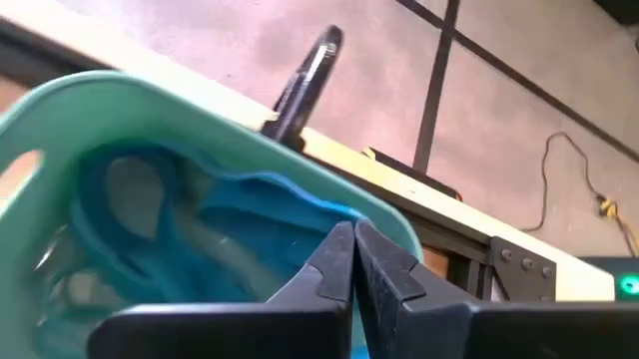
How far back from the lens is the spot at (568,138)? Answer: 1839 millimetres
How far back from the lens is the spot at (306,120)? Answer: 151 millimetres
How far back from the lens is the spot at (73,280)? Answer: 131 millimetres
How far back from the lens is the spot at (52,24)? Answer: 144 millimetres
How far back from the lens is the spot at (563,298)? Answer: 247 millimetres
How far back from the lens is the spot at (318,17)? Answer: 1294 millimetres
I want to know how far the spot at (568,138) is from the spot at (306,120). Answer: 2203 millimetres
